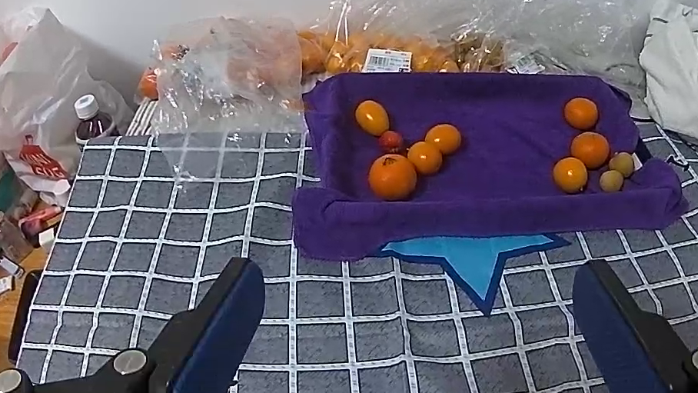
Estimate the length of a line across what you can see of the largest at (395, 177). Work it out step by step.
Physical span ~ 4.2 cm
Edge pixels: (368, 177), (417, 177)
Span in pixels = 417 - 368 = 49 px
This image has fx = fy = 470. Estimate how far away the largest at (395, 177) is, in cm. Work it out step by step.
Depth = focal length * physical span / span in pixels = 470 * 4.2 / 49 = 40.3 cm
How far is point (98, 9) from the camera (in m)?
0.564
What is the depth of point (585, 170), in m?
0.436
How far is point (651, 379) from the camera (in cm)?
7.0
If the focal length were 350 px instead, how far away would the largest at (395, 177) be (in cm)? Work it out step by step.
Depth = focal length * physical span / span in pixels = 350 * 4.2 / 49 = 30.0 cm
